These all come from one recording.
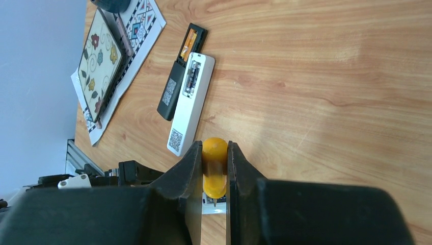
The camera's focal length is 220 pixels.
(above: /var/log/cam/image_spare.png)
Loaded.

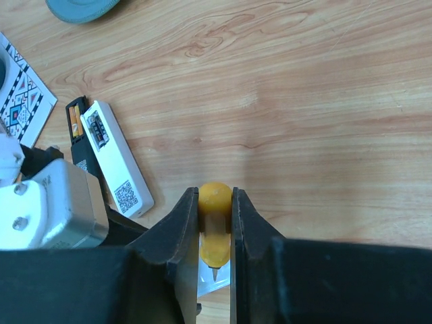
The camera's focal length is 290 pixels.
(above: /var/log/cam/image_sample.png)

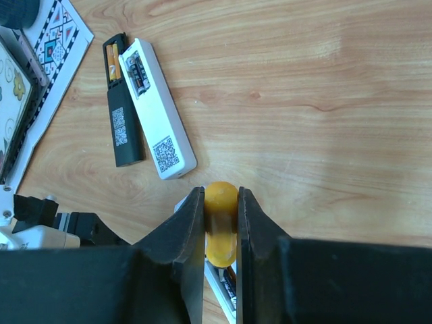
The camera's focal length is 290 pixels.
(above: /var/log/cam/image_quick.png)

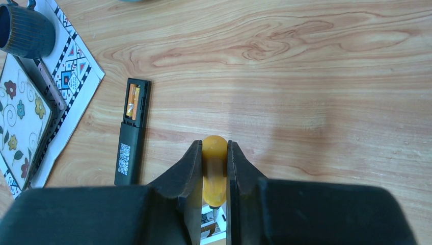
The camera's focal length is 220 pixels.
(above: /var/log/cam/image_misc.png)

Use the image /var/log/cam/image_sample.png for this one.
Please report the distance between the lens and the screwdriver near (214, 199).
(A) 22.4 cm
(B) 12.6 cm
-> (B)
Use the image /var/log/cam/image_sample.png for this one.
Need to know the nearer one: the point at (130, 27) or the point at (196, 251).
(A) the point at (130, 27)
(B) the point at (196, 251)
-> (B)
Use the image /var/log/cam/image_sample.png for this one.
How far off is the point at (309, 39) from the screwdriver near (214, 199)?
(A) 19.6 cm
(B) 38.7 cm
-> (A)
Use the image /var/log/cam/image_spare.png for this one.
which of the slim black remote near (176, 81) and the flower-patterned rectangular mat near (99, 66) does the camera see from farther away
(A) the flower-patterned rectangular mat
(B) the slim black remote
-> (A)
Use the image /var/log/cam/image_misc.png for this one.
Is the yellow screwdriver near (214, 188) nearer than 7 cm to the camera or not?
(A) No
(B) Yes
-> (A)
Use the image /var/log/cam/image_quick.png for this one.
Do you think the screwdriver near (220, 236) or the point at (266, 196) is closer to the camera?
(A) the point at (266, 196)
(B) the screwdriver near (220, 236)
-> (B)
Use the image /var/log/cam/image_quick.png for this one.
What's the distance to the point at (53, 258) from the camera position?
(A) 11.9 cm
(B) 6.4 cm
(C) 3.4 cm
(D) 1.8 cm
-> (C)
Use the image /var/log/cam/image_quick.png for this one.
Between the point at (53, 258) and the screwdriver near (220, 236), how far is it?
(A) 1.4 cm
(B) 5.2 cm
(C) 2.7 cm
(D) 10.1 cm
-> (D)
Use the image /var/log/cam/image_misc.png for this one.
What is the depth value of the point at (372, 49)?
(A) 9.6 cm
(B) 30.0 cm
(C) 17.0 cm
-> (C)
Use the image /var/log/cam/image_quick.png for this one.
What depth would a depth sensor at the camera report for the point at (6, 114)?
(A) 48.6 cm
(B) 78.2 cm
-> (A)
